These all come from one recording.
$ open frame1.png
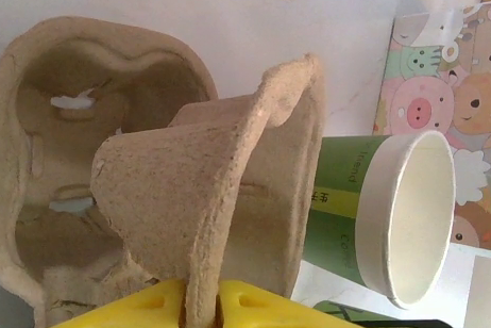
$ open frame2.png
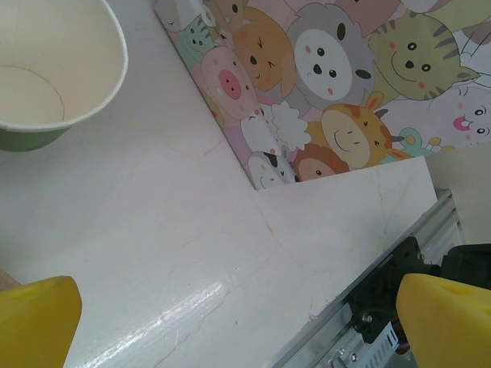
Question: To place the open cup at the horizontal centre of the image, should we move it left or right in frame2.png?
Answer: right

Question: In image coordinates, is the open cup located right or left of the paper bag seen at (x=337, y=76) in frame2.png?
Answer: left

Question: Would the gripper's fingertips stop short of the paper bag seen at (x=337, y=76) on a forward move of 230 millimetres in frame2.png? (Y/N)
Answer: N.

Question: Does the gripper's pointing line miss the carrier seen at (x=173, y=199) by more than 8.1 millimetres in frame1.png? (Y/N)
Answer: Y.

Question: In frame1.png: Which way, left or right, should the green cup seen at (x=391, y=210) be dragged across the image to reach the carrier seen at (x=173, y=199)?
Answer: left

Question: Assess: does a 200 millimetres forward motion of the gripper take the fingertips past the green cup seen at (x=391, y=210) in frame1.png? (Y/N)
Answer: Y.

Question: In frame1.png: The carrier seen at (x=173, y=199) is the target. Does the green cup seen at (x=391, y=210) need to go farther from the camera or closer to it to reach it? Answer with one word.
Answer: closer

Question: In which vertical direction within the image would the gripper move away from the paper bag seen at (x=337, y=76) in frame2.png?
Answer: down

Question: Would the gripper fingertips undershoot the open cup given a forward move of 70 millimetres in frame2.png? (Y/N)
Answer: Y.

